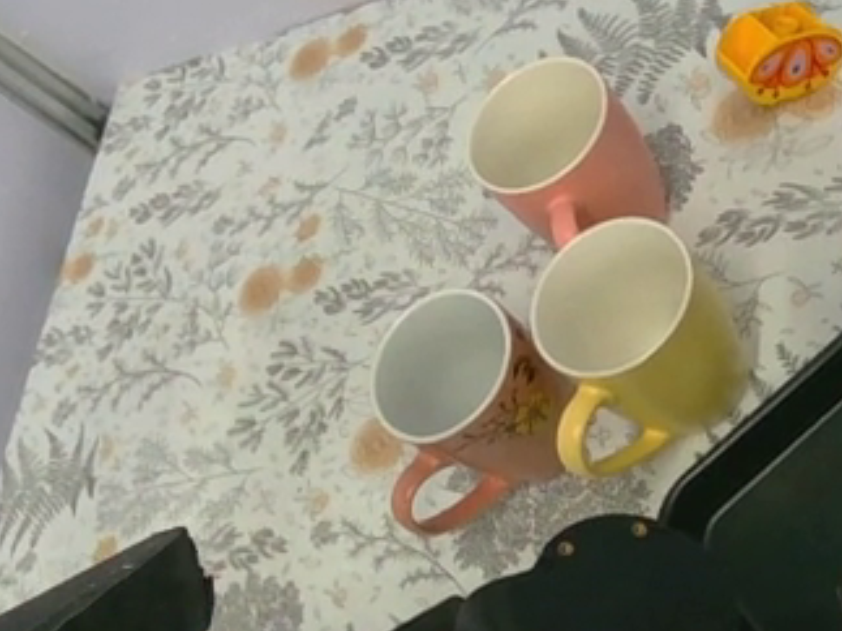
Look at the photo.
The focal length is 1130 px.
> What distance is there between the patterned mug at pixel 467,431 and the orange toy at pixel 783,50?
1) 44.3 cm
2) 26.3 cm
2) 26.3 cm
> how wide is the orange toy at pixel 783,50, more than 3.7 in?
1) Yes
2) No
2) No
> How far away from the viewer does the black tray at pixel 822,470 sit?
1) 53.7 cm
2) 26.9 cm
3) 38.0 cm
1) 53.7 cm
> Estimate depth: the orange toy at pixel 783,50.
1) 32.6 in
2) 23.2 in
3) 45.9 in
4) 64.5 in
2) 23.2 in
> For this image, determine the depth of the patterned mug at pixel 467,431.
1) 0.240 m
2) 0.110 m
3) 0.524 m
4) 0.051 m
3) 0.524 m
